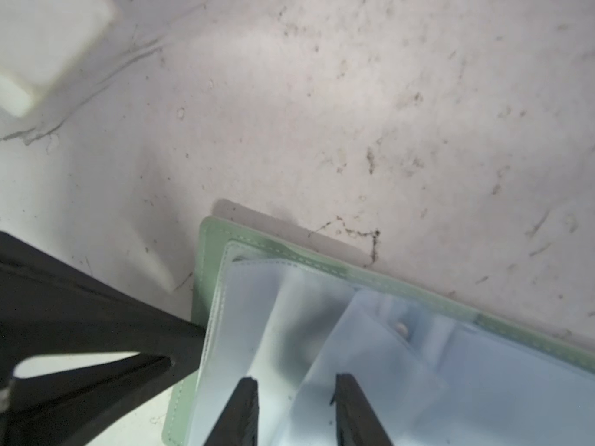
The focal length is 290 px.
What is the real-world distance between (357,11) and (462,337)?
0.346 feet

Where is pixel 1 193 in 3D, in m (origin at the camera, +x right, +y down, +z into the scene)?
(-0.162, -0.015, 0.157)

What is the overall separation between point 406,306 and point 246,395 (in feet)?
0.19

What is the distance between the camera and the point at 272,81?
0.352 ft

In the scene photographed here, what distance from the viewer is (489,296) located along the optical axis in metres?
0.10

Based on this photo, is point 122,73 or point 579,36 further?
point 122,73

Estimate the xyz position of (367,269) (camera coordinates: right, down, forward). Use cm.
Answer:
(2.5, 1.5, 10.5)

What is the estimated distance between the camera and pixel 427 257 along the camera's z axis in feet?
0.32

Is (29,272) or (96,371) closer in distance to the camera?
(29,272)

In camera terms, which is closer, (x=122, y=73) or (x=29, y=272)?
(x=29, y=272)

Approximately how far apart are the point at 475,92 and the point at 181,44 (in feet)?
0.35

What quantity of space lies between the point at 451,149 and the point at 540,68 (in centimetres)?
3.0

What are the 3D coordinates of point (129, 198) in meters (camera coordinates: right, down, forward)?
(-0.076, -0.010, 0.132)

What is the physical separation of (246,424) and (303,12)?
4.76 inches

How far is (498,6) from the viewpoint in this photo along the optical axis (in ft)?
0.28

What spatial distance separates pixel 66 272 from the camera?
0.282ft

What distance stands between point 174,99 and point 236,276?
72 millimetres

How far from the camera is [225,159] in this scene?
0.381 feet

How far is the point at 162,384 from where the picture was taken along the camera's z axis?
0.11 m

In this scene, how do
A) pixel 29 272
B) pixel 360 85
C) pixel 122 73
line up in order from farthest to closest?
pixel 122 73, pixel 360 85, pixel 29 272

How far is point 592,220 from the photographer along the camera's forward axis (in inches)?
3.36

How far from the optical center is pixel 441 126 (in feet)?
0.31

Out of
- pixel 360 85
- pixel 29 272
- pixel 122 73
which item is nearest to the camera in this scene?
pixel 29 272
